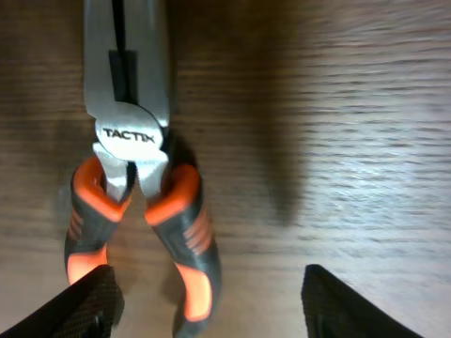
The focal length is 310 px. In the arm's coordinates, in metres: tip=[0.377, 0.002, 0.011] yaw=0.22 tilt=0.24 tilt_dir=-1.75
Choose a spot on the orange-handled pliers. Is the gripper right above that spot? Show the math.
Orange-handled pliers: pixel (129, 85)
Spot straight below the gripper: (205, 268)
Offset right in the image ≈ -0.018 m
Offset up in the image ≈ 0.058 m
Image right, in the arm's axes = (cos(yaw), sin(yaw)) = (cos(0.22), sin(0.22)) = (0.976, 0.218)
Image up, in the arm's axes = (-sin(yaw), cos(yaw)) = (-0.218, 0.976)
Move = offset right · image right + offset up · image up = -0.018 · (0.976, 0.218) + 0.058 · (-0.218, 0.976) = (-0.030, 0.053) m
Target = tip + move = (0.377, 0.002) + (-0.030, 0.053) = (0.347, 0.055) m
Length of the move = √((-0.030)² + 0.053²) = 0.061 m
Lined up (within 0.02 m)? 0.061 ≥ 0.02, so no
